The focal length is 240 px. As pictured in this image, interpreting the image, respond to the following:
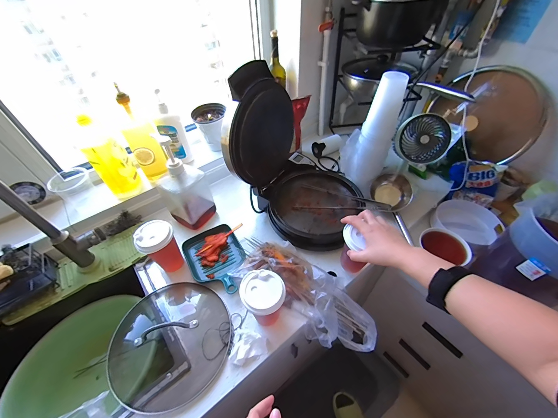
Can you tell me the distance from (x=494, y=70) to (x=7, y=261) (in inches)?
58.44

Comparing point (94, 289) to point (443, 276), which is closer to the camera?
point (443, 276)

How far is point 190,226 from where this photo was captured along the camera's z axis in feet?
2.41

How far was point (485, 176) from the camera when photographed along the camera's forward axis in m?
0.79

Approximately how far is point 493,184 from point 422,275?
0.63 meters

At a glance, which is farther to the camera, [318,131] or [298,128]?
[318,131]

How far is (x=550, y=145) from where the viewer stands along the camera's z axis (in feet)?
2.47

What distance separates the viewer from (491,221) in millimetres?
787

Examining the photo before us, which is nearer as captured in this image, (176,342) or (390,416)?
(176,342)

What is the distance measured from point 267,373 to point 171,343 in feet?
2.51

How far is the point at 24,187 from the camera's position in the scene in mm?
677

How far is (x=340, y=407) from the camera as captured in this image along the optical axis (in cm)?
109.5

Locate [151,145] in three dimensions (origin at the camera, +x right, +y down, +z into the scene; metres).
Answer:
(-0.382, -0.190, 0.722)

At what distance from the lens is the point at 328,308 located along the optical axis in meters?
0.56

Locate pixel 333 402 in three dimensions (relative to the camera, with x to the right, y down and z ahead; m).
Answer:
(0.249, 0.887, 1.108)

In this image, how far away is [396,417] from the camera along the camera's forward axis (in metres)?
1.06

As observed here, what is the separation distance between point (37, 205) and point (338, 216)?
0.88 metres

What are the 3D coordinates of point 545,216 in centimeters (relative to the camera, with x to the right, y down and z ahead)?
(73.9, 2.1, 67.2)

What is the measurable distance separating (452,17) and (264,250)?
0.91 m

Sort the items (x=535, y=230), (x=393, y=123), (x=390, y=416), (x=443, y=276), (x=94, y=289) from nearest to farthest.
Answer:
(x=443, y=276)
(x=535, y=230)
(x=393, y=123)
(x=94, y=289)
(x=390, y=416)

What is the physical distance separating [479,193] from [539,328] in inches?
26.62

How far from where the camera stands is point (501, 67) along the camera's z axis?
2.548ft

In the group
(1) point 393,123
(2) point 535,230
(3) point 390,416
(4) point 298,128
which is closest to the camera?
(2) point 535,230
